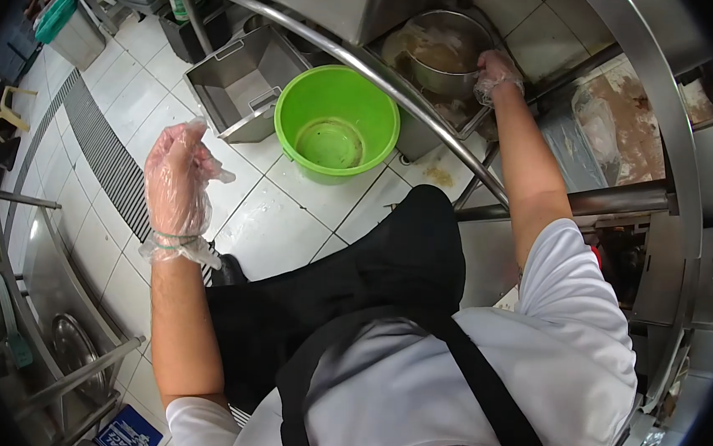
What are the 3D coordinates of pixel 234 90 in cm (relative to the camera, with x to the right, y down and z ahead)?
(-45.5, -49.6, 79.2)

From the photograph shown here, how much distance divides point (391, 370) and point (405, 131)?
2.583 ft

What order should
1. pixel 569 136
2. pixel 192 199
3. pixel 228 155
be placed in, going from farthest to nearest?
1. pixel 228 155
2. pixel 569 136
3. pixel 192 199

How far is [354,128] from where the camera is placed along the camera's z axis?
820 millimetres

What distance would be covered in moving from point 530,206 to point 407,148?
63.2 cm

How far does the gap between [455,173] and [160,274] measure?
982mm

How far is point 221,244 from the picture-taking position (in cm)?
77.2

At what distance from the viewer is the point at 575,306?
5.62 inches

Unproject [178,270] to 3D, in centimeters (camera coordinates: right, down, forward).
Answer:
(-18.8, 5.1, 22.1)

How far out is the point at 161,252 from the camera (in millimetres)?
205

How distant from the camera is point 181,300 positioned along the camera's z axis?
0.225m

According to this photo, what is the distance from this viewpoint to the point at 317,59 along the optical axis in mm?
744

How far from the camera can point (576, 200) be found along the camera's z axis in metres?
0.287

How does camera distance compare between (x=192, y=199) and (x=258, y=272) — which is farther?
(x=258, y=272)

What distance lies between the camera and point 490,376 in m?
0.155

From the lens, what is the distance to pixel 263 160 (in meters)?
0.811

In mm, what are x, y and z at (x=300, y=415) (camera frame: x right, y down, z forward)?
(-51, 179, 186)

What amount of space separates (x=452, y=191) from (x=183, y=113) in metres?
1.093

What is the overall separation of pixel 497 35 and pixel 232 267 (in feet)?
3.979

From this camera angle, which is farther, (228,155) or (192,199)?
(228,155)

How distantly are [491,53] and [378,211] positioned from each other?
0.608 meters

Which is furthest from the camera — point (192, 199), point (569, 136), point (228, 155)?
point (228, 155)
